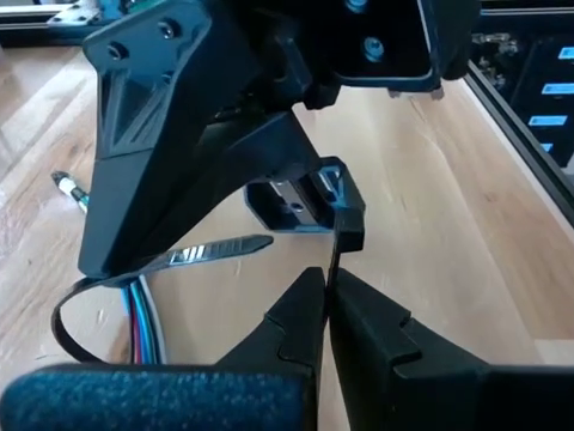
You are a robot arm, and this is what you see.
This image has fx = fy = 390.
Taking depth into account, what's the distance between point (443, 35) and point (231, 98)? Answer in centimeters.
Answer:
Approximately 6.7 centimeters.
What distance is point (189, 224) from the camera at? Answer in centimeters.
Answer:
Depth: 11.6 centimeters.
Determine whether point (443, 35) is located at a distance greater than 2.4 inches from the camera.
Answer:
yes
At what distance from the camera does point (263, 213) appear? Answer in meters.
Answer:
Approximately 0.203 meters.
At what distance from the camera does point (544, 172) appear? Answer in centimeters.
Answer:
About 25.1 centimeters from the camera.
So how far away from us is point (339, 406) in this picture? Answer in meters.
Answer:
Roughly 0.151 meters.
